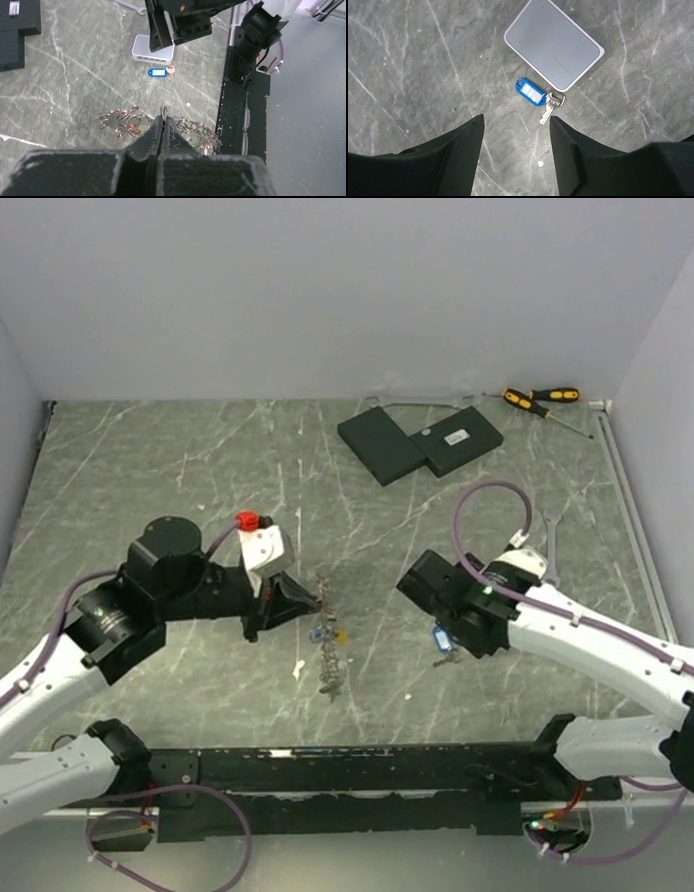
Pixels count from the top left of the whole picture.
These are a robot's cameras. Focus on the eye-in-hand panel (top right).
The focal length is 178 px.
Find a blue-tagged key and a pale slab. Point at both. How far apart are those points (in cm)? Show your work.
Blue-tagged key: pixel (533, 94), depth ≈ 24.3 cm
Pale slab: pixel (553, 49), depth ≈ 20.7 cm
Difference in the image plane ≈ 5.6 cm
Depth difference = 24.3 - 20.7 = 3.6 cm
Distance = √(difference in the image plane² + depth difference²) = √(5.6² + 3.6²) = 6.7 cm
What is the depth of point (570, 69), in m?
0.208
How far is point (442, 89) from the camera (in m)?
0.281
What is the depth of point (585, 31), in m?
0.196
